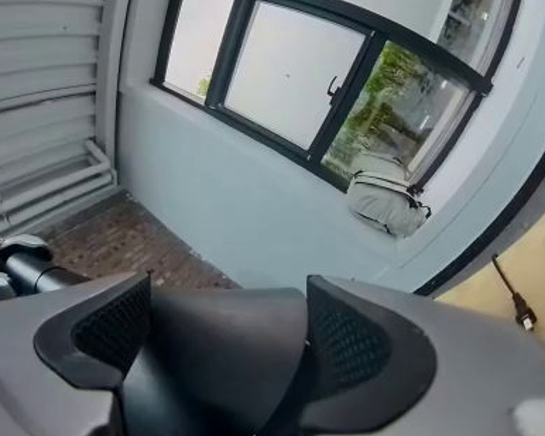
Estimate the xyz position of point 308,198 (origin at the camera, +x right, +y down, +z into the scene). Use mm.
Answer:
(201, -107, 1202)

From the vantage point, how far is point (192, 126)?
4.023 feet

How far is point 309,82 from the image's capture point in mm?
1111

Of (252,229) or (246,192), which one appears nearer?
(246,192)

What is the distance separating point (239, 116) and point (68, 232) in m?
1.749

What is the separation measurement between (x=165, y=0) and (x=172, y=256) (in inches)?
85.21

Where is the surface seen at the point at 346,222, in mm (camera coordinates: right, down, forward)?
(405, 29, 1186)

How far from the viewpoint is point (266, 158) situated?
124.8 centimetres

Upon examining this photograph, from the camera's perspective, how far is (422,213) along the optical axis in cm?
101.9

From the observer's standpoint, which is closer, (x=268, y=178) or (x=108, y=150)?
(x=268, y=178)

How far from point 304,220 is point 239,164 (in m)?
0.515

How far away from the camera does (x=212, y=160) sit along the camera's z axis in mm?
1311

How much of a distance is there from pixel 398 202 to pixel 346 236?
0.333 m

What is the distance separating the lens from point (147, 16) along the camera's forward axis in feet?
3.089

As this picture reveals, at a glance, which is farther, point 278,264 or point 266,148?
point 278,264

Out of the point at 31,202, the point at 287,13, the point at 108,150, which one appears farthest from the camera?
the point at 108,150

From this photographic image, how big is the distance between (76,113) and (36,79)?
19.59 inches

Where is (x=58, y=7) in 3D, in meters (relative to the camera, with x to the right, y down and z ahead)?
(-1.350, -1.336, 0.503)

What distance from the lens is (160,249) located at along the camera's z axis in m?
1.729

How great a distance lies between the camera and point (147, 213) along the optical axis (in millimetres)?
1892

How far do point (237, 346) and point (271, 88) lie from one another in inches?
55.69

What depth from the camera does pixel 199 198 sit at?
5.038 feet

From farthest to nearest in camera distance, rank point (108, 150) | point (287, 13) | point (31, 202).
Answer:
point (108, 150) → point (31, 202) → point (287, 13)
